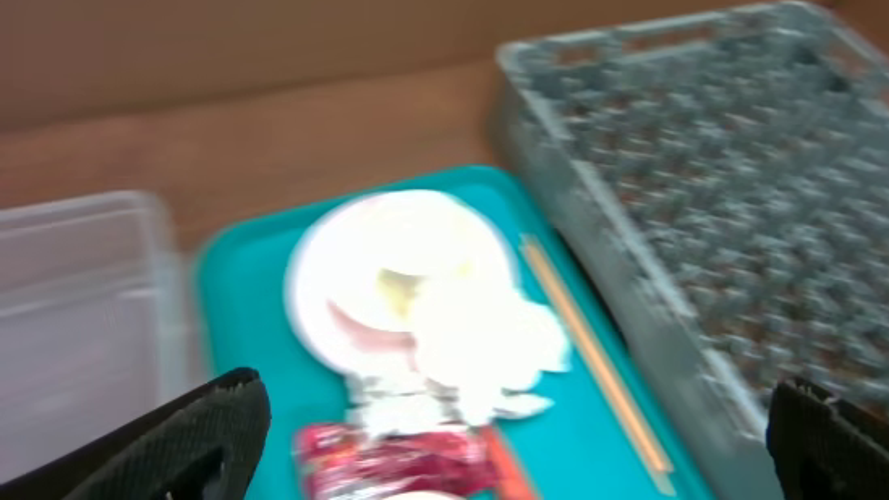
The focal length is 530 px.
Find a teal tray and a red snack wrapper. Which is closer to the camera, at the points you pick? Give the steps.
Teal tray: at (570, 444), depth ~ 41.4 cm
Red snack wrapper: at (438, 460), depth ~ 35.5 cm
Depths: 35.5 < 41.4
Closer to the camera: red snack wrapper
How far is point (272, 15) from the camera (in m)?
0.52
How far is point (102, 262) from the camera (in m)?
0.40
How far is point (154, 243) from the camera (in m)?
0.35
